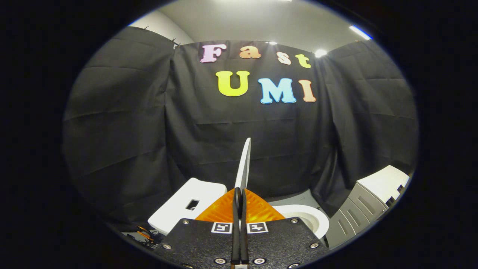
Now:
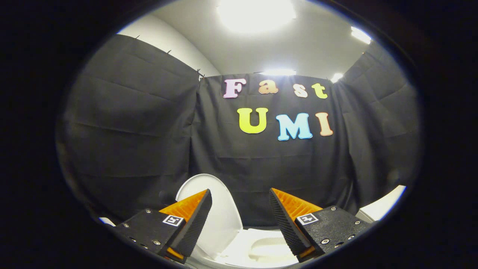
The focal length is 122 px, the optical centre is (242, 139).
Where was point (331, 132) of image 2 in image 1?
[314, 99]
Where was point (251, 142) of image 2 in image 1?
[232, 105]
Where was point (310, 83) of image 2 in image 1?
[294, 53]
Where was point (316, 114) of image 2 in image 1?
[300, 81]
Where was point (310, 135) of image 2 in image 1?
[294, 100]
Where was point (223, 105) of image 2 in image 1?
[200, 69]
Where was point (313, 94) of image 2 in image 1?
[296, 63]
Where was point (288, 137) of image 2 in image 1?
[271, 100]
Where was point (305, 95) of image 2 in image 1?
[289, 62]
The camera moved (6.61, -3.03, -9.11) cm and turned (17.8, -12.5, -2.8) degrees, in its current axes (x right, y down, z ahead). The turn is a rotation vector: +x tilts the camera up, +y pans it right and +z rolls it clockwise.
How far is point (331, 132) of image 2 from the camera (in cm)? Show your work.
Same point in image 1: (314, 99)
Lens distortion: too large to triangulate
Depth by eye ~ 113.5 cm
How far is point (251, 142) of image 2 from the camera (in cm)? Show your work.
Same point in image 1: (232, 105)
Lens distortion: too large to triangulate
Depth by eye ~ 121.9 cm
